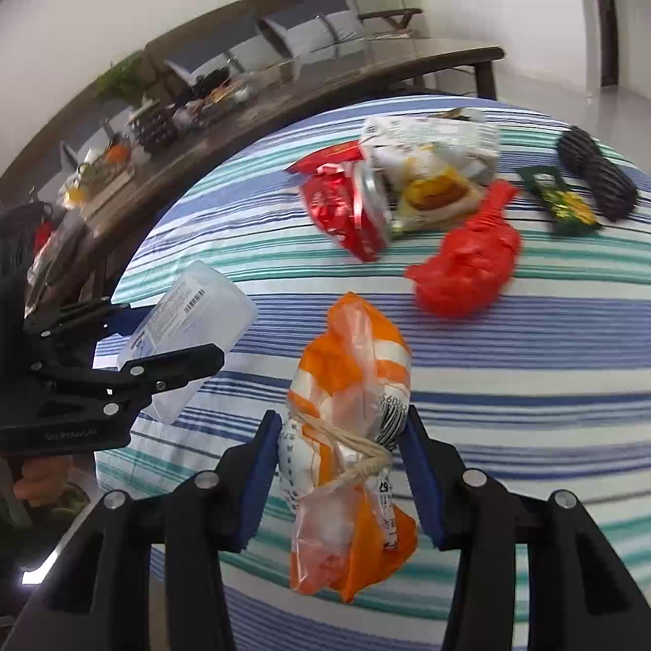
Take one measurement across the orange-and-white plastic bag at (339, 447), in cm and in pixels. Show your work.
Actual span: about 3.9 cm
Opposite edges: (280, 450), (395, 445)
Span in the image = sqrt((395 - 280)^2 + (450 - 445)^2) = 115 px
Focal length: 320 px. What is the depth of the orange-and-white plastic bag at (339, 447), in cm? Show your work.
Distance from the camera = focal length * actual span / span in the image = 320 * 3.9 / 115 = 10.9 cm
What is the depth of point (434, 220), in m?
0.21
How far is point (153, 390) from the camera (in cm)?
13.1
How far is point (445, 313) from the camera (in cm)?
17.1
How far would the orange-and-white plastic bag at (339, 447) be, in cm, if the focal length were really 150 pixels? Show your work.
Distance from the camera = focal length * actual span / span in the image = 150 * 3.9 / 115 = 5.1 cm
